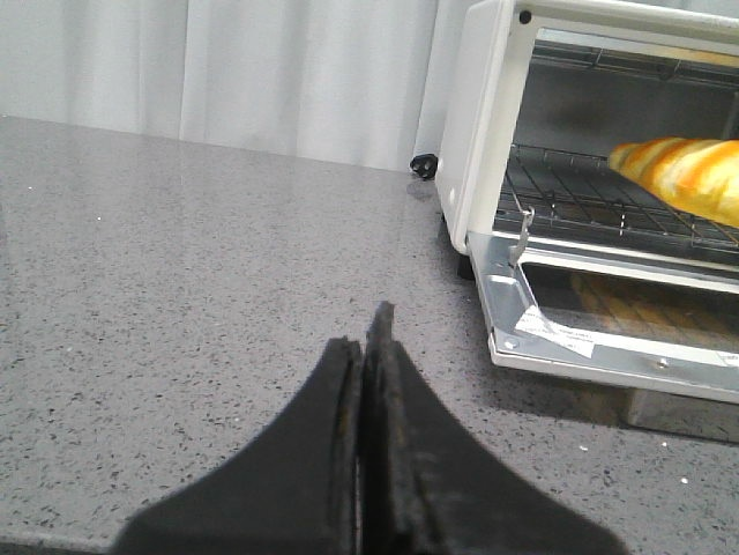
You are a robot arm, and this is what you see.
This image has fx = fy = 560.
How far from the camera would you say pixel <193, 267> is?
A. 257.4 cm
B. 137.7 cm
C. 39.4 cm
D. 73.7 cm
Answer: C
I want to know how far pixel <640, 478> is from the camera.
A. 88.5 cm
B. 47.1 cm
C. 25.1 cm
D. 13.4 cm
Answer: C
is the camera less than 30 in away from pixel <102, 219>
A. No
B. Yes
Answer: B
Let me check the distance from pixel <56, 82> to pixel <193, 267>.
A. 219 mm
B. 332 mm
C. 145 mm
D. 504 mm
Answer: D
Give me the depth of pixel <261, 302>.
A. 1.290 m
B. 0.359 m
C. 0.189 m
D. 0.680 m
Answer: B
